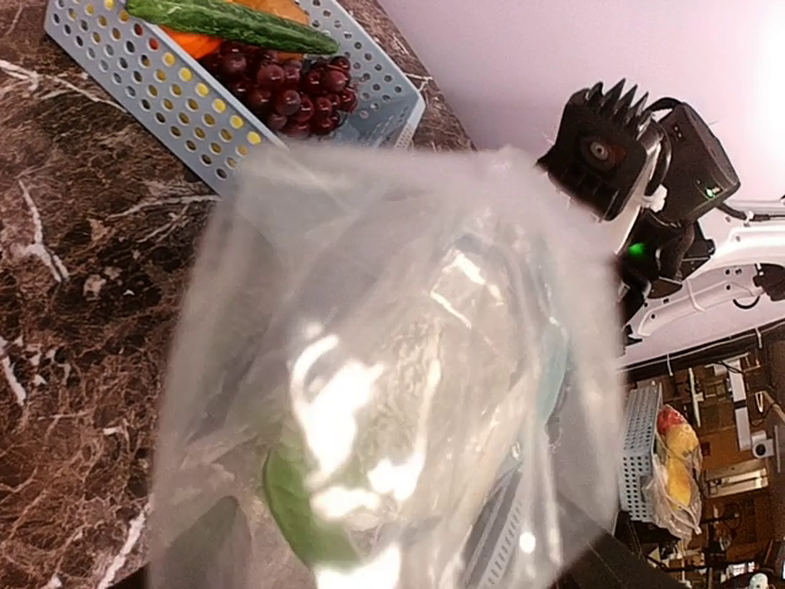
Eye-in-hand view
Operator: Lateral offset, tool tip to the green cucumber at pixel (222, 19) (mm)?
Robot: About 104 mm to the left.
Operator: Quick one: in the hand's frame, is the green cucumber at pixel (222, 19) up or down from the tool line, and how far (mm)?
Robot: Shift 160 mm up.
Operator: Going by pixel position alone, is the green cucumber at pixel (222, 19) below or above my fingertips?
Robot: In the photo, the green cucumber at pixel (222, 19) is above the fingertips.
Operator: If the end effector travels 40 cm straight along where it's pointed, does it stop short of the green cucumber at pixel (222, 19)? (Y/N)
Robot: N
